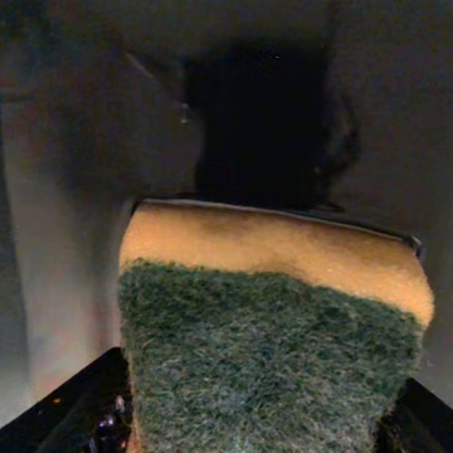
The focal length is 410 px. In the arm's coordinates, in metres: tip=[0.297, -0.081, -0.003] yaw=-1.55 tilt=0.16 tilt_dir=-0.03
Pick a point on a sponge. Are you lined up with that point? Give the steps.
Sponge: pixel (266, 316)
Going straight down, the gripper lands at: (239, 371)
Error right in the image ~ 0.004 m
Error up in the image ~ 0.026 m
Image right, in the arm's axes = (cos(yaw), sin(yaw)) = (cos(-1.55), sin(-1.55)) = (0.021, -1.000)
Image up, in the arm's axes = (-sin(yaw), cos(yaw)) = (1.000, 0.021)
Move = error right * image right + error up * image up = 0.004 * (0.021, -1.000) + 0.026 * (1.000, 0.021) = (0.026, -0.003) m
Target = tip + move = (0.297, -0.081) + (0.026, -0.003) = (0.323, -0.084) m
Length of the move = sqrt(0.026**2 + (-0.003)**2) = 0.026 m
Lined up (within 0.02 m)? 0.026 >= 0.02, so no
